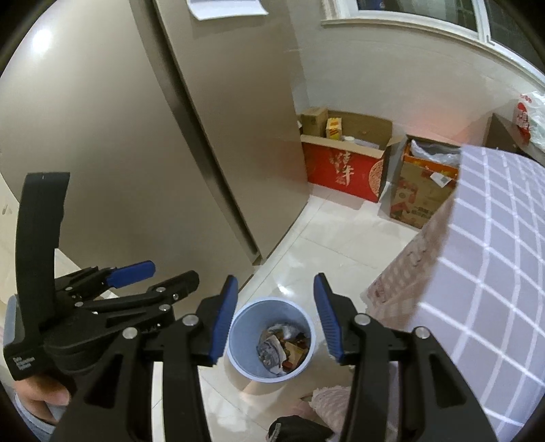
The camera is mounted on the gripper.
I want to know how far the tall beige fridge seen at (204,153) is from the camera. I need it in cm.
approx. 54.3 cm
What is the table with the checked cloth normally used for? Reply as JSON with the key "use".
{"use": "eating meals and putting things on"}
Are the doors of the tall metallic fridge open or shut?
Shut
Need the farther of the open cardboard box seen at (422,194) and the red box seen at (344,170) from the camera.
the red box
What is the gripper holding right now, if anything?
Nothing
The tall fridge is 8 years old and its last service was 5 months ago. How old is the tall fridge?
The tall fridge is 8 years old.
